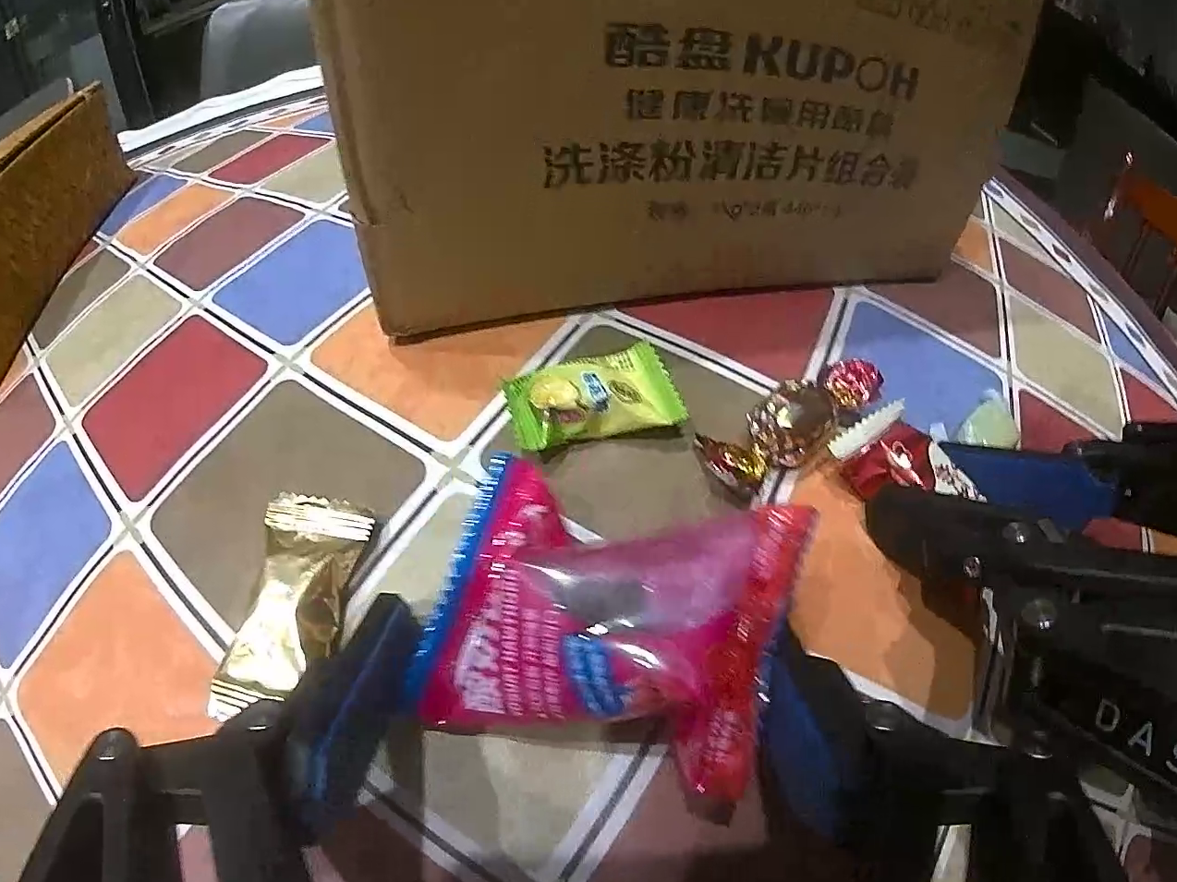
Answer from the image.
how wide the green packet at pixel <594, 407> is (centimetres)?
~2.2 cm

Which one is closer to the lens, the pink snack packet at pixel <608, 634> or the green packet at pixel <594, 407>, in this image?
the pink snack packet

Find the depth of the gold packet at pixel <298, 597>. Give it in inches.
~4.4 in

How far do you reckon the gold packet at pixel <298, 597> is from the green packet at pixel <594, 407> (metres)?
~0.084 m

